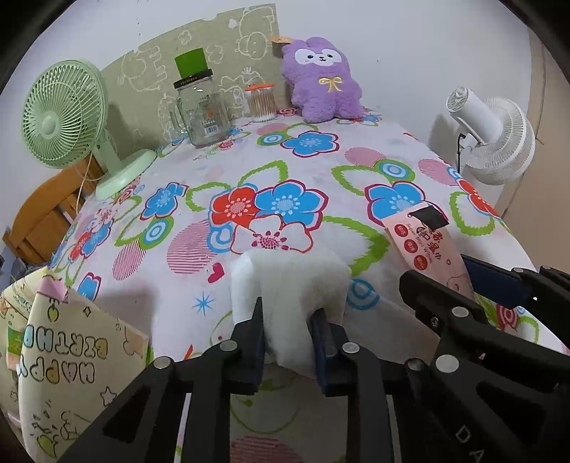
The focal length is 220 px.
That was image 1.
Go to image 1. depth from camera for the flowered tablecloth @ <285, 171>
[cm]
Around 24.2cm
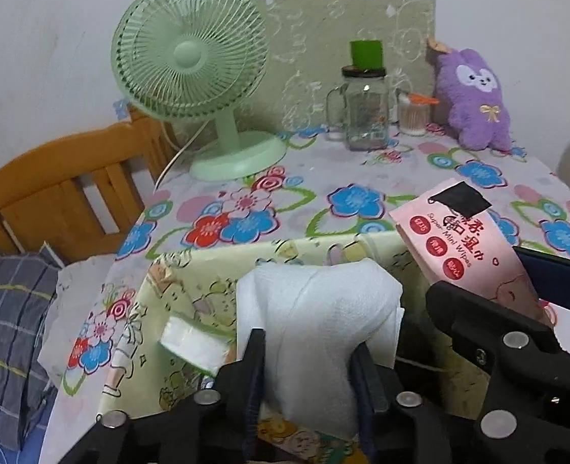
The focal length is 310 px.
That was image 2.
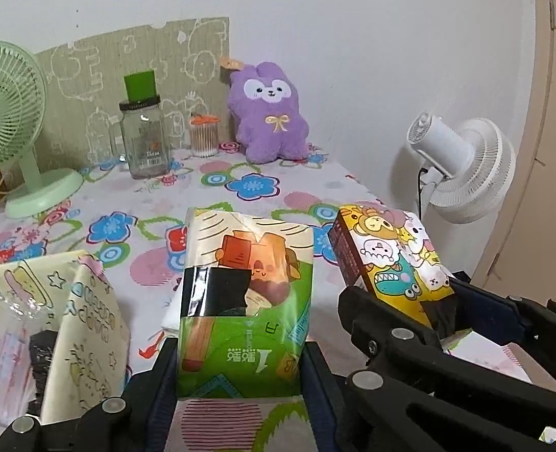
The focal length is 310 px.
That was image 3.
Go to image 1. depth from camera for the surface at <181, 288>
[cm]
Around 16.0cm
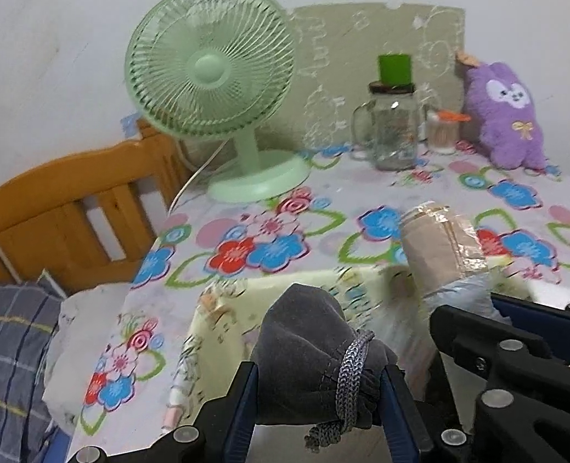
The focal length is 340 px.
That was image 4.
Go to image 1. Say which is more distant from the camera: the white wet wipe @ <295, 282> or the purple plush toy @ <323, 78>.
The purple plush toy
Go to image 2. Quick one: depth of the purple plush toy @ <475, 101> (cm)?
Around 44.5cm
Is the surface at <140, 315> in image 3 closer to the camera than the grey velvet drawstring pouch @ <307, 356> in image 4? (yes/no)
No
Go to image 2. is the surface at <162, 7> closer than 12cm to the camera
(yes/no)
No
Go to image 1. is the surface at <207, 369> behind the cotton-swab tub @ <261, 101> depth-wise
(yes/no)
No
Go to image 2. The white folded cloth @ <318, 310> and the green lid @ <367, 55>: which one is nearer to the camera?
The white folded cloth
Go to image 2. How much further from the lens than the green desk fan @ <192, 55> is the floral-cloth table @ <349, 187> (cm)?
Around 8.9cm
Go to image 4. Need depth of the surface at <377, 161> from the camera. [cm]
Around 51.5cm
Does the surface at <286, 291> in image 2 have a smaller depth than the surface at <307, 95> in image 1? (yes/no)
Yes
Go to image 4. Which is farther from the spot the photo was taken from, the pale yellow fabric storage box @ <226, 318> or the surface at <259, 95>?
The surface at <259, 95>
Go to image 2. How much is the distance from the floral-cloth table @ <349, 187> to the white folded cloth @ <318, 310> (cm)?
Around 33.3cm
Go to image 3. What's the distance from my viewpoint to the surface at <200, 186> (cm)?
Around 48.1cm
